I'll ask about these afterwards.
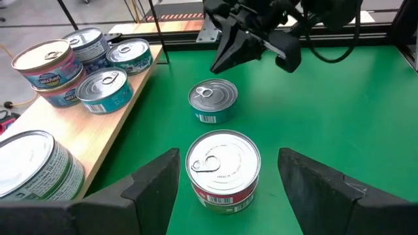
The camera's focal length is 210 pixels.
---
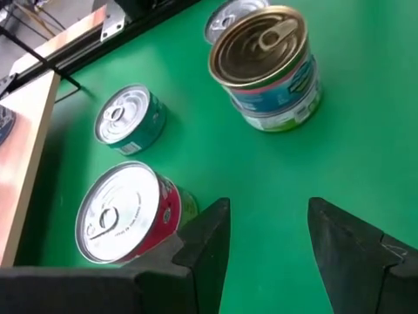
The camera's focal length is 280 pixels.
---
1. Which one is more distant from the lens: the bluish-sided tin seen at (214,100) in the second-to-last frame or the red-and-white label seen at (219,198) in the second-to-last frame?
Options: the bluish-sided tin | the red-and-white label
the bluish-sided tin
